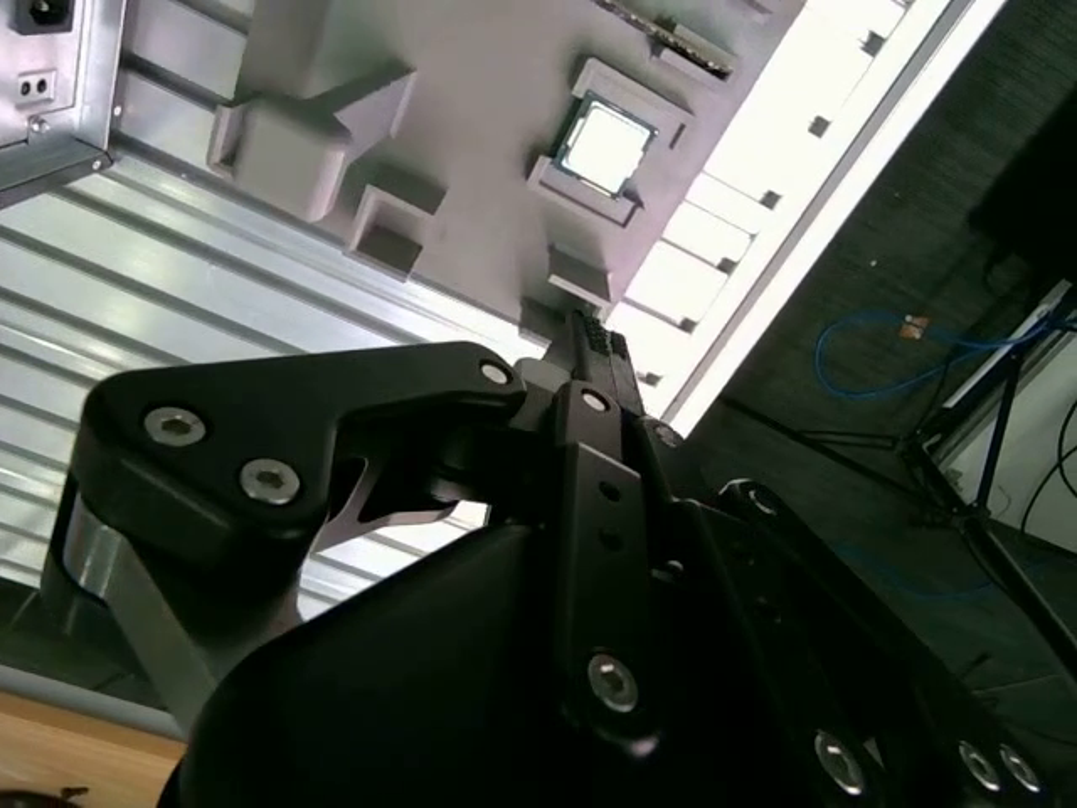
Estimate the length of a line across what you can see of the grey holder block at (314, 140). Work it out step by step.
True span: about 3.3 cm
Endpoints: (308, 100), (327, 213)
Span in the image = sqrt((327 - 308)^2 + (213 - 100)^2) = 115 px
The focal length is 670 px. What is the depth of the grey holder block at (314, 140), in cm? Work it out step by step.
Depth = focal length * true span / span in the image = 670 * 3.3 / 115 = 19.2 cm
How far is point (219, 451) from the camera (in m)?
0.07
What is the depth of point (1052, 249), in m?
1.15
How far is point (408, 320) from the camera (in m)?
0.39
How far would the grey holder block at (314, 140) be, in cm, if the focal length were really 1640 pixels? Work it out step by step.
Depth = focal length * true span / span in the image = 1640 * 3.3 / 115 = 47.1 cm
